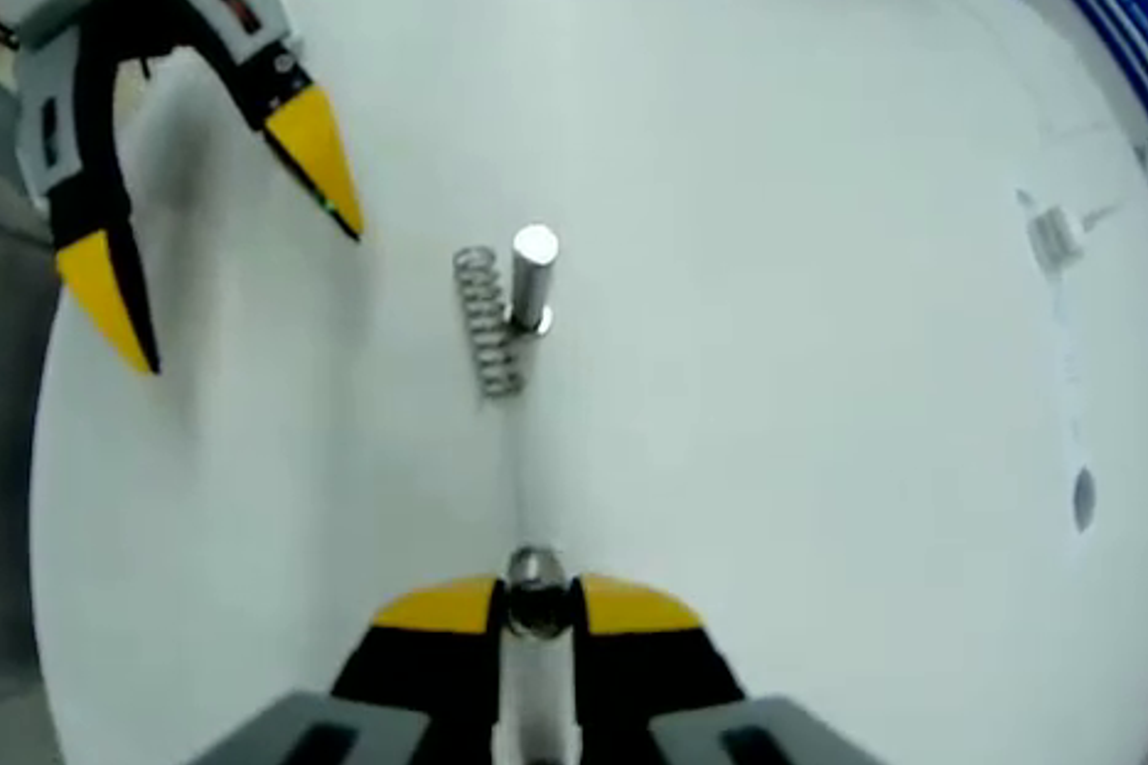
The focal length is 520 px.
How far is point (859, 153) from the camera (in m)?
0.227
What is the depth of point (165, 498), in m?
0.155
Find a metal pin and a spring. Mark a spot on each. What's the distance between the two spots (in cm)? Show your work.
Metal pin: pixel (534, 242), depth ≈ 13.2 cm
Spring: pixel (490, 335), depth ≈ 18.2 cm
Gap in the image plane ≈ 2.9 cm
Depth gap = 18.2 − 13.2 = 5.0 cm
Straight-line distance = √(gap in the image plane² + depth gap²) = √(2.9² + 5.0²) = 5.8 cm
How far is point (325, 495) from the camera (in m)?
0.162
